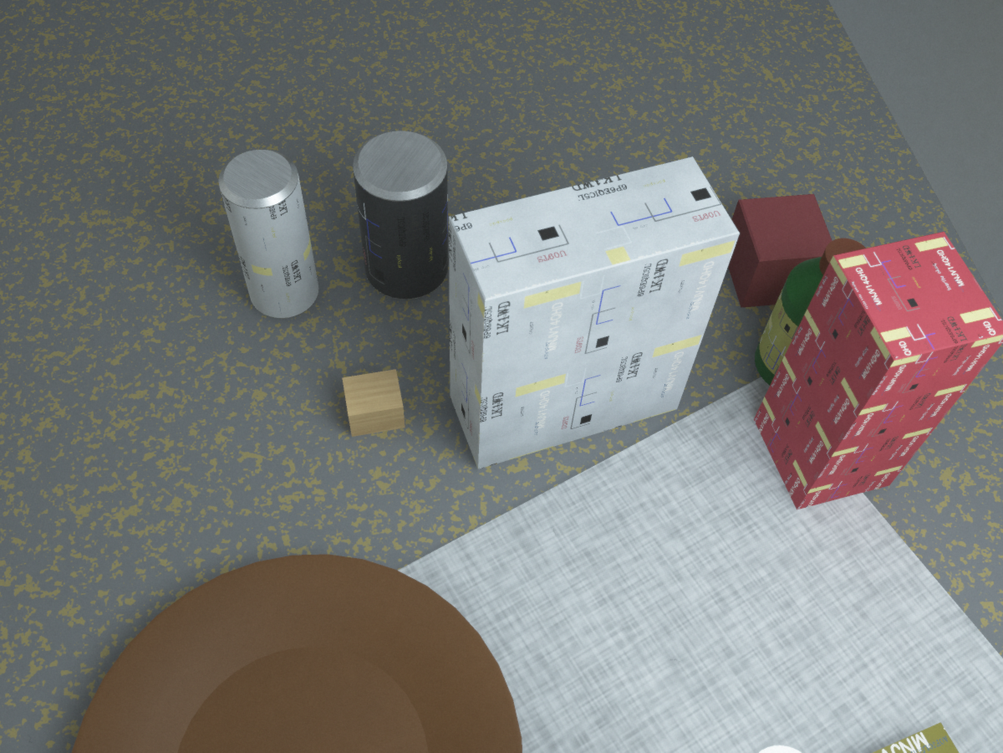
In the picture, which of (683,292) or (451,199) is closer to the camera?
(683,292)

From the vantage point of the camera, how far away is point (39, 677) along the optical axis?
0.65 m

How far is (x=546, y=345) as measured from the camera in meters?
0.63

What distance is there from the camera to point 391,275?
785 mm

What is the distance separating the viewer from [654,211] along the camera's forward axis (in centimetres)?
60.5

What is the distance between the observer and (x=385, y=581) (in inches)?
26.27

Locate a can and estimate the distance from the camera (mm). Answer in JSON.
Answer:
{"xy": [403, 213], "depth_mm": 724}

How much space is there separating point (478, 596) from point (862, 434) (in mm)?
265

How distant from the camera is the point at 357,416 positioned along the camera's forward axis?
72.5cm

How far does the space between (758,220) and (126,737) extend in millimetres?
561

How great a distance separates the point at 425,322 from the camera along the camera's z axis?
31.61 inches

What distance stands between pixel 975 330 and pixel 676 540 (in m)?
0.24

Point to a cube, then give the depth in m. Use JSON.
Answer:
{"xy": [774, 244], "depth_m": 0.779}

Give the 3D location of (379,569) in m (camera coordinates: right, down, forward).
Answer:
(-0.079, 0.124, 0.669)

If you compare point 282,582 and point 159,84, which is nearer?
point 282,582

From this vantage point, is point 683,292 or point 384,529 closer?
point 683,292

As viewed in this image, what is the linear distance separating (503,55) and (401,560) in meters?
0.50

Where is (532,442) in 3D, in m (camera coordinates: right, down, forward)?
(0.022, 0.046, 0.731)

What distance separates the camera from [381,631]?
659mm
